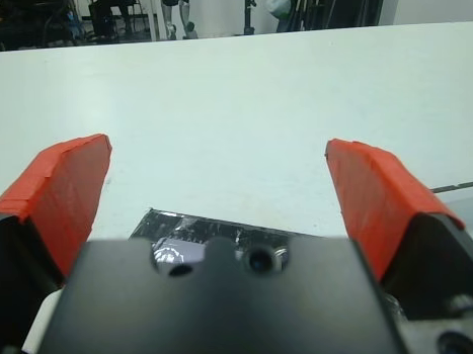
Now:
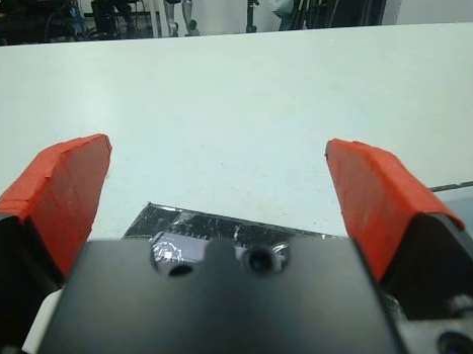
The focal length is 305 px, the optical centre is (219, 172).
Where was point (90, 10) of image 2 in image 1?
[88, 13]
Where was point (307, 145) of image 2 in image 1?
[306, 147]
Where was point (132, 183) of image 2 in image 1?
[132, 188]
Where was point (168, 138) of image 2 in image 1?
[168, 141]
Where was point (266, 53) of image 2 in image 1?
[264, 54]
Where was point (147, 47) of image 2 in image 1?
[146, 49]
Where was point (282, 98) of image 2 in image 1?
[280, 100]
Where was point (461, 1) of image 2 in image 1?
[458, 0]
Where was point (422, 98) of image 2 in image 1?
[420, 98]
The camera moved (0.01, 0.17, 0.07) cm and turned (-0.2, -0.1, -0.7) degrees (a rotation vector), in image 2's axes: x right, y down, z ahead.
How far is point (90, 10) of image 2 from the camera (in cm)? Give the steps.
Same point in image 1: (88, 13)
Lens distortion: small
With the camera's turn undone = (88, 13) rotated by (0.2, 0.1, 0.7) degrees = (90, 10)
Shift in x = 90 - 90 = 0 px, too small to triangulate
Depth ≈ 285.6 cm
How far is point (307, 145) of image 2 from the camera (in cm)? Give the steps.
Same point in image 1: (306, 147)
Lens distortion: small
With the camera's turn undone = (306, 147) rotated by (0.2, 0.1, 0.7) degrees = (307, 147)
Shift in y = 147 - 145 = 2 px, too small to triangulate
Depth ≈ 25.3 cm
